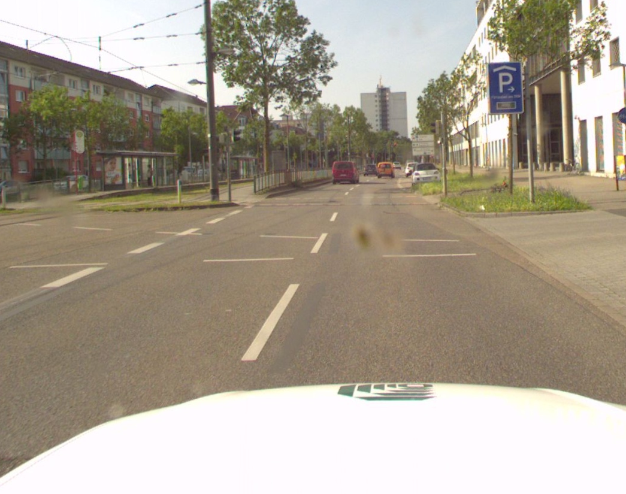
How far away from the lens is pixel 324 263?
9280mm

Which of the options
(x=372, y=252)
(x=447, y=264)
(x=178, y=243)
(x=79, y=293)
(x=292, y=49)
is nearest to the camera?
(x=79, y=293)

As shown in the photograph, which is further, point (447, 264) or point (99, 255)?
point (99, 255)

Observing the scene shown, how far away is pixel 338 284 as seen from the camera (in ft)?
25.0

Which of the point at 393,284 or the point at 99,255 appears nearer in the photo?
the point at 393,284

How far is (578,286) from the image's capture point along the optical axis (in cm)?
692

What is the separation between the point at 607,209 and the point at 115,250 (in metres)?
11.8

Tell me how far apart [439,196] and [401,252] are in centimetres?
1262

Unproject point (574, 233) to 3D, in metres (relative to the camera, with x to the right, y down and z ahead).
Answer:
(5.31, -0.25, 11.31)

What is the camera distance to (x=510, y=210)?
15.9 m

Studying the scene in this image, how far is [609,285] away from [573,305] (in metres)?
1.22

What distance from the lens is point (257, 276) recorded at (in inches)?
332

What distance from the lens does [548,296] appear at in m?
6.46

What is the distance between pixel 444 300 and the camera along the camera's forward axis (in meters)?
6.50

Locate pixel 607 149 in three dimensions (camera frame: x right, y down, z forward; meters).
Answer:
(14.91, -4.76, 27.50)

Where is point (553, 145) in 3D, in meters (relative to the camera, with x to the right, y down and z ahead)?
(26.19, -10.64, 59.50)

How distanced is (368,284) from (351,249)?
324 cm

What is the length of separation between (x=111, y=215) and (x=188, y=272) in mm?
11858

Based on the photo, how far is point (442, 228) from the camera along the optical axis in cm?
1391

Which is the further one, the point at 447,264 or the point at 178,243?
the point at 178,243

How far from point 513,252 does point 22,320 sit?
7193 mm

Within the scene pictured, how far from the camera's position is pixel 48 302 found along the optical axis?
7333mm

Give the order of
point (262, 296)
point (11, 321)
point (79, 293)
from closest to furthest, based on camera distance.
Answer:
point (11, 321), point (262, 296), point (79, 293)
